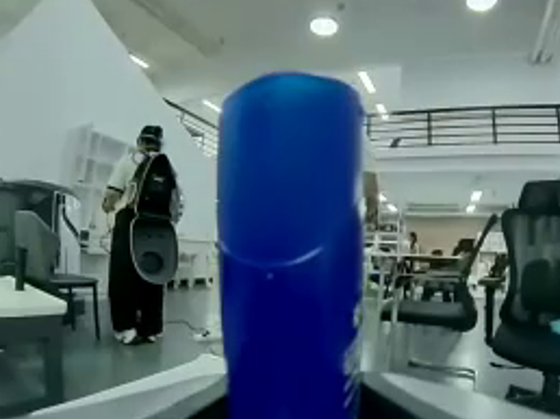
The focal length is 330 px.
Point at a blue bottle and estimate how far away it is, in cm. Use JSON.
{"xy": [294, 291], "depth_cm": 7.6}
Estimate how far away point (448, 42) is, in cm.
552.0
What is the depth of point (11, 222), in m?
1.665
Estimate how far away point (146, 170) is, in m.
2.078
